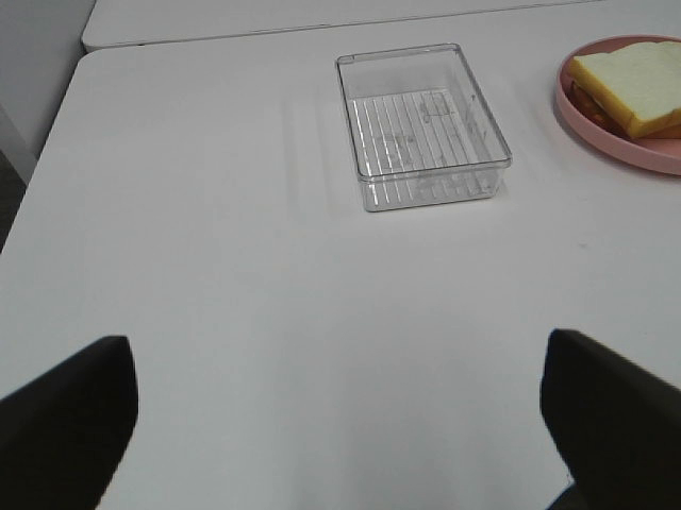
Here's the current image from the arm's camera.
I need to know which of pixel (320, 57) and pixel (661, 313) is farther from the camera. pixel (320, 57)
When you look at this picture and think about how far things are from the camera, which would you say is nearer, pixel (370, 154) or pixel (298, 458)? pixel (298, 458)
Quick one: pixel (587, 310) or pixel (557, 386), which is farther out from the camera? pixel (587, 310)
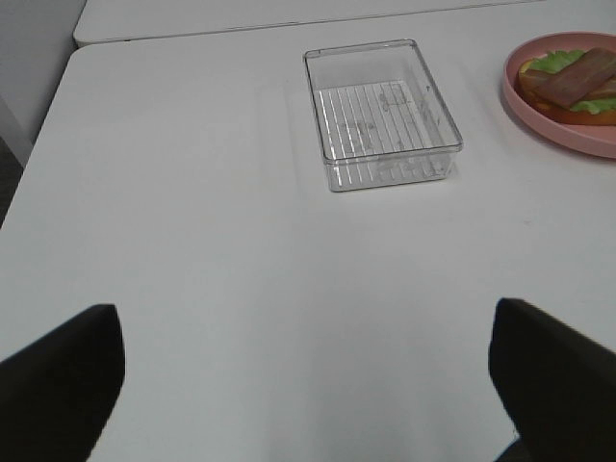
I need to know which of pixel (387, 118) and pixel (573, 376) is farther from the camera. pixel (387, 118)
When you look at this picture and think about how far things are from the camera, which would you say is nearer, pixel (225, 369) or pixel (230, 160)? pixel (225, 369)
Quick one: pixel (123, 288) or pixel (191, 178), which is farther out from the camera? pixel (191, 178)
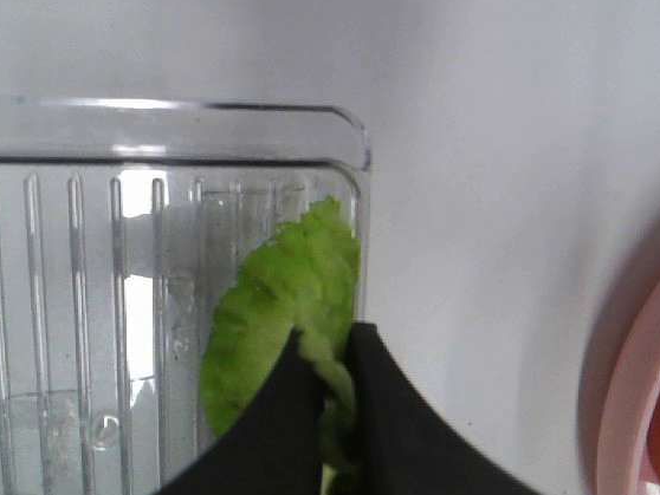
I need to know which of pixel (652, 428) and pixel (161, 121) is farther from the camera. pixel (652, 428)
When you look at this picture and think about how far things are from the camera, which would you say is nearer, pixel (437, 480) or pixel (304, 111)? pixel (437, 480)
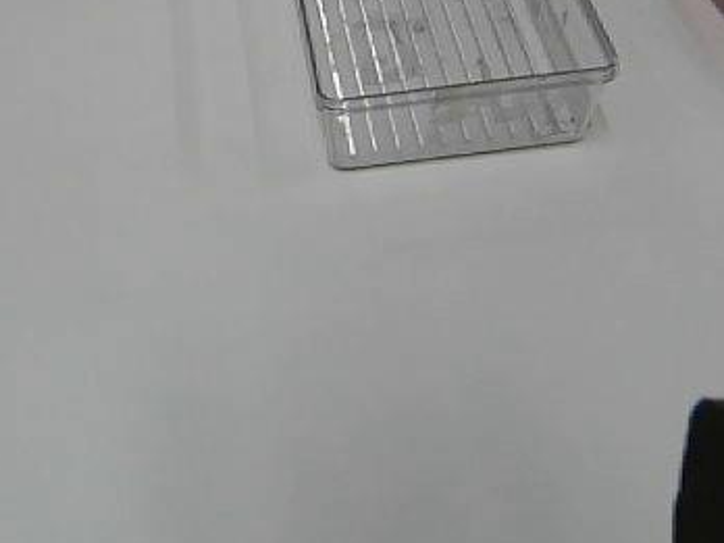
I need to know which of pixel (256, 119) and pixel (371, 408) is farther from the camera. pixel (256, 119)
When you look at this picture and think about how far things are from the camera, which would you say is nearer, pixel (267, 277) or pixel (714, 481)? pixel (714, 481)
